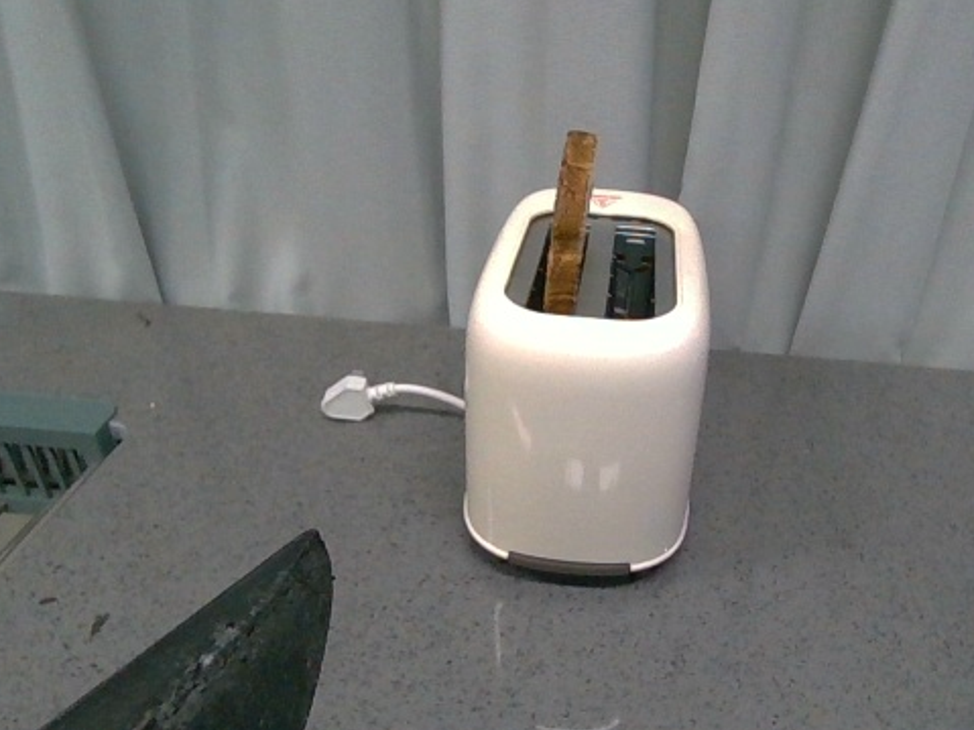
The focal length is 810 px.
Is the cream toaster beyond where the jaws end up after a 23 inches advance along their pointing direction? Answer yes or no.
No.

